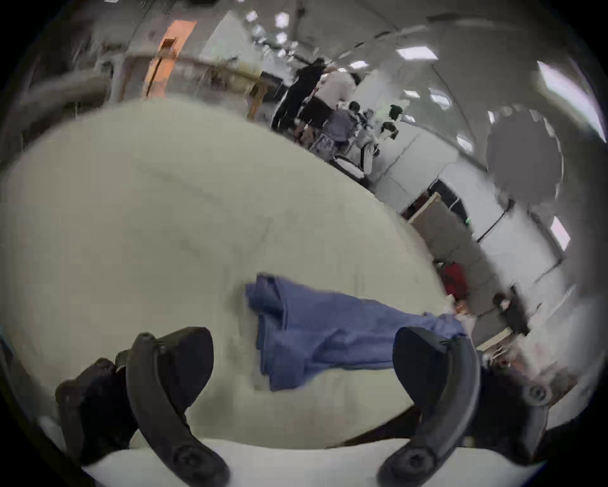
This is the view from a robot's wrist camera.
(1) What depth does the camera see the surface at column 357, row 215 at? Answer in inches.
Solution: 25.5 inches
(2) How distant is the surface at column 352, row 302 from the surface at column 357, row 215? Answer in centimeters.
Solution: 42.6 centimeters
